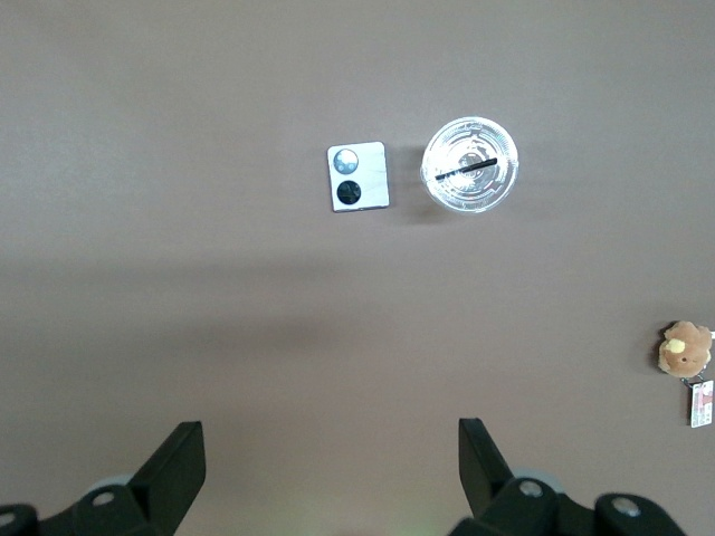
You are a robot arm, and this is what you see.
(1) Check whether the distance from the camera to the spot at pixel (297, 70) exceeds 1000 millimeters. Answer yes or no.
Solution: no
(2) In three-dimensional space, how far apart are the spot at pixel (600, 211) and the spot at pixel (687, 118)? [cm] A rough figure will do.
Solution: about 16 centimeters
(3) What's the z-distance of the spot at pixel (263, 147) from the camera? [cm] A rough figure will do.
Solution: about 57 centimeters
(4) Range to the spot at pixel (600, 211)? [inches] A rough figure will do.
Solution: about 23 inches
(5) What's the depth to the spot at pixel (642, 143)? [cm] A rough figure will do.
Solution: about 57 centimeters
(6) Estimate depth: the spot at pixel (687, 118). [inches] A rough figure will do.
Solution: about 22 inches
